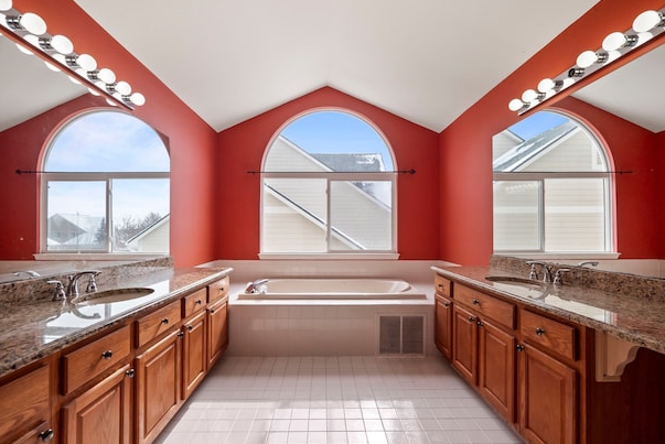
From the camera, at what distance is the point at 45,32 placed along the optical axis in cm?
156

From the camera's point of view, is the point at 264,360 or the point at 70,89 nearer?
the point at 70,89

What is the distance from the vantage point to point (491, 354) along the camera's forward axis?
1857 mm

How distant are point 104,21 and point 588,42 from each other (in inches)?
113

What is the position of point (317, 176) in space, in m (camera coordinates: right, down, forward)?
(-0.19, -0.56, 3.94)

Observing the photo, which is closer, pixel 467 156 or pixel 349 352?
pixel 349 352

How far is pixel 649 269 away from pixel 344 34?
256cm

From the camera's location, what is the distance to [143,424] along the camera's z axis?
142cm

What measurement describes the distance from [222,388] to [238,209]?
7.05ft

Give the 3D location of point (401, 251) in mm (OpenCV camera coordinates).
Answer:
(847, 364, 3909)

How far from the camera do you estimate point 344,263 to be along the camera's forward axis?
3845mm

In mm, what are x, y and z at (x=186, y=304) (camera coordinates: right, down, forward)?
(-863, 490, 1885)

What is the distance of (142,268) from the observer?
2307 mm

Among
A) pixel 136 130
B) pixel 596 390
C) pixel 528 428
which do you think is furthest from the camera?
pixel 136 130

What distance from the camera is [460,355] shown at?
2.26 metres

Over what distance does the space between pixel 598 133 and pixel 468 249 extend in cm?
166

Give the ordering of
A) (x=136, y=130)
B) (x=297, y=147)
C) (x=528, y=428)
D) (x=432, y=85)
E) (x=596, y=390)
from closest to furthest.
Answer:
(x=596, y=390) < (x=528, y=428) < (x=136, y=130) < (x=432, y=85) < (x=297, y=147)

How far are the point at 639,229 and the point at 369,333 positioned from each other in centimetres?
188

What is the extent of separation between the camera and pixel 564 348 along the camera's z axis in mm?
1302

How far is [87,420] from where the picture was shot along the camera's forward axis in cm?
107

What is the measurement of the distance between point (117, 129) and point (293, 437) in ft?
7.20

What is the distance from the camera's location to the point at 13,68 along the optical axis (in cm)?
141

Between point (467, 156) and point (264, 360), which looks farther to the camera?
point (467, 156)
